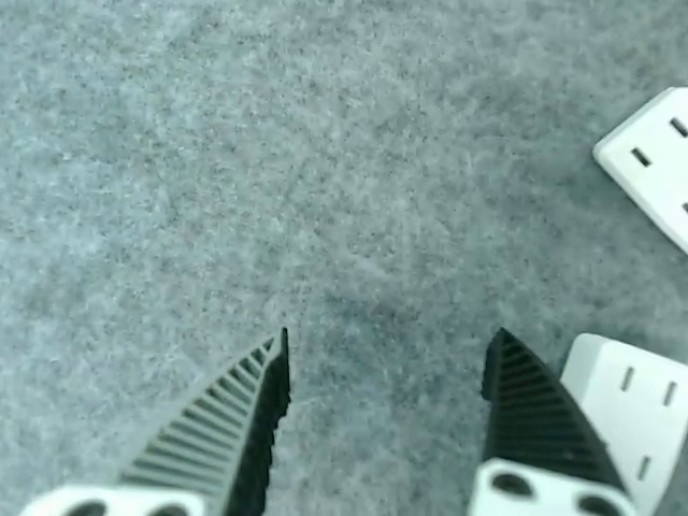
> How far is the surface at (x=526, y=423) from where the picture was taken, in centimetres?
9.1 centimetres.
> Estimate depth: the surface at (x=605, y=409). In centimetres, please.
13.6 centimetres.
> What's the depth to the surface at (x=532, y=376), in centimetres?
10.5 centimetres.
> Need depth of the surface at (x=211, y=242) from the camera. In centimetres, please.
15.5 centimetres.
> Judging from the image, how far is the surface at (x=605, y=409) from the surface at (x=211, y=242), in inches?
5.0 inches.
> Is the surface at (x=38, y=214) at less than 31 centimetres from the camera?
Yes.
